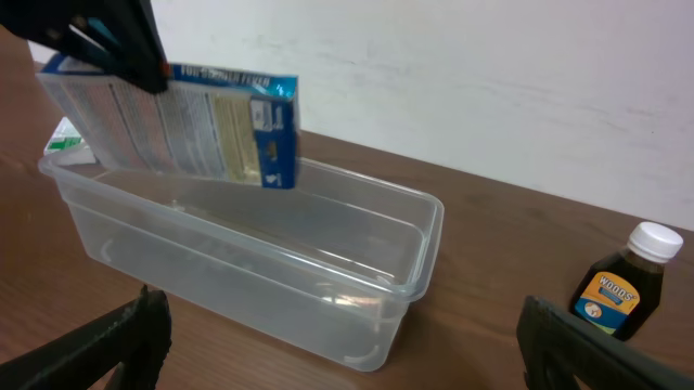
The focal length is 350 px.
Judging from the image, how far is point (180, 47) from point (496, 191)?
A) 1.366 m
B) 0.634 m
B)
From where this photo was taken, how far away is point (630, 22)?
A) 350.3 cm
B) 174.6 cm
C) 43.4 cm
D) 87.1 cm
C)
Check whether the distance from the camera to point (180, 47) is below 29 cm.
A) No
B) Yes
A)
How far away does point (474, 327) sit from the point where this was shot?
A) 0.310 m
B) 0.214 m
A)
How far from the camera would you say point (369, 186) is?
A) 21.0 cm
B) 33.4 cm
B)
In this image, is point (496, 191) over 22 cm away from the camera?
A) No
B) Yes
B)
